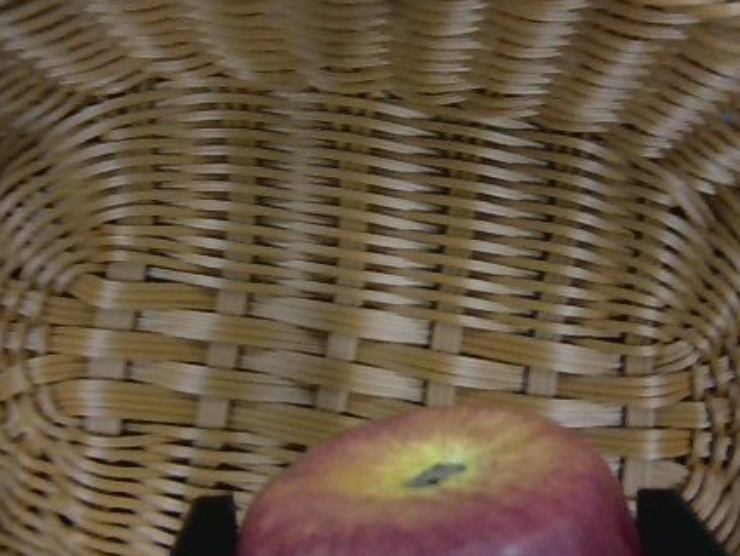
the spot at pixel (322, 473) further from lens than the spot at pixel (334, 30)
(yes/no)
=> No.
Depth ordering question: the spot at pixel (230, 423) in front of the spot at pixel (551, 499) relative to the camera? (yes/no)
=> No.
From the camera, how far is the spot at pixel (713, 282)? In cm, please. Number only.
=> 25.0
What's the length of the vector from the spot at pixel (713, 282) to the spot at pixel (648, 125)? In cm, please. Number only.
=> 5.4
